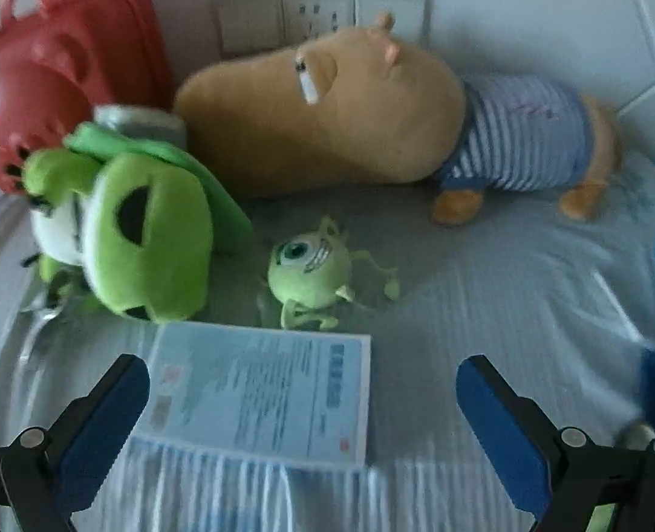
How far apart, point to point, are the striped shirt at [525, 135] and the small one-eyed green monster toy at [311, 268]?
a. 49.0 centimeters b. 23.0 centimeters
b
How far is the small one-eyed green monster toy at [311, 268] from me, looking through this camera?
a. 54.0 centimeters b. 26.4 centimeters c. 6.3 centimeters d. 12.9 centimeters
b
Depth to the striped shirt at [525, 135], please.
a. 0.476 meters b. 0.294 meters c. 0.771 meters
b
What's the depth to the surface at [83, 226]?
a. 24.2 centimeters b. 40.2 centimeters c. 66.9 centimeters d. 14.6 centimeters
a
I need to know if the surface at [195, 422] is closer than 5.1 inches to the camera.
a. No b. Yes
a
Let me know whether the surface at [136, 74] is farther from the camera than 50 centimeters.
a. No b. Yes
a
